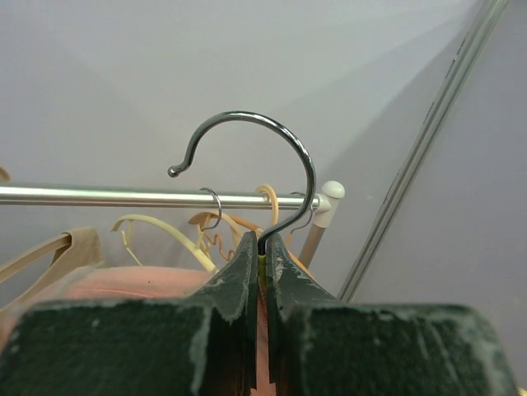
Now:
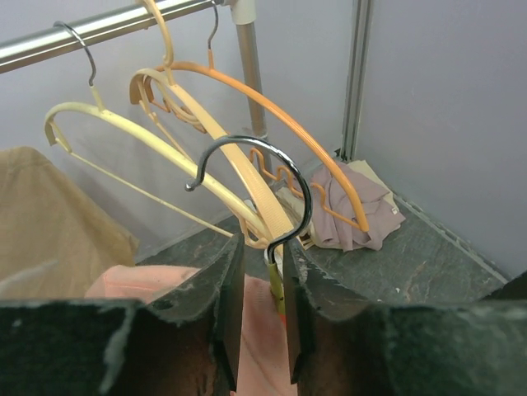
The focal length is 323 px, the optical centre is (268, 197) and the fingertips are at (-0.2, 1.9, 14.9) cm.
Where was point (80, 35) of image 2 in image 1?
[220, 201]
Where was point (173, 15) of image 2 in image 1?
[282, 207]
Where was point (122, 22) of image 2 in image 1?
[249, 202]
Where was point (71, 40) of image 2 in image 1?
[211, 203]
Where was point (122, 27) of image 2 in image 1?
[248, 206]
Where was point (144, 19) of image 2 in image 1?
[264, 205]
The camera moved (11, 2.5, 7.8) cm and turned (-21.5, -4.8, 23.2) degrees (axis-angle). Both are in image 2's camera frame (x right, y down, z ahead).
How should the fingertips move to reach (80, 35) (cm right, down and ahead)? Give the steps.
In image 1: (220, 201)
Lens distortion: small
With the camera's turn undone = (220, 201) rotated by (21.5, 4.8, -23.2) degrees = (225, 93)
Parallax in x = 225 - 80 = 145 px
Pixels from centre = 225 - 268 = -43 px
Depth = (focal length * move right - pixels from centre * move ahead) / parallax = (323 * 11 - (-43) * 7.8) / 145 = (3553 - (-335.4)) / 145 = 3888.4 / 145 = 26.8 cm
Right of the camera ≈ -15.9 cm
Down from the camera ≈ -13.6 cm
From the fingertips = (right, down, depth) - fingertips = (-15.9, -13.6, 26.8) - (-0.2, 1.9, 14.9) = (-15.7, -15.5, 11.9) cm
Between the fingers? no
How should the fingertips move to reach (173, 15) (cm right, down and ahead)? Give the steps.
In image 1: (282, 207)
Lens distortion: small
With the camera's turn undone = (282, 207) rotated by (21.5, 4.8, -23.2) degrees = (288, 71)
Parallax in x = 288 - 173 = 115 px
Pixels from centre = 288 - 268 = 20 px
Depth = (focal length * move right - pixels from centre * move ahead) / parallax = (323 * 11 - 20 * 7.8) / 115 = (3553 - 156) / 115 = 3397 / 115 = 29.5 cm
Right of the camera ≈ -8.8 cm
Down from the camera ≈ -16.9 cm
From the fingertips = (right, down, depth) - fingertips = (-8.8, -16.9, 29.5) - (-0.2, 1.9, 14.9) = (-8.6, -18.8, 14.6) cm
Between the fingers? no
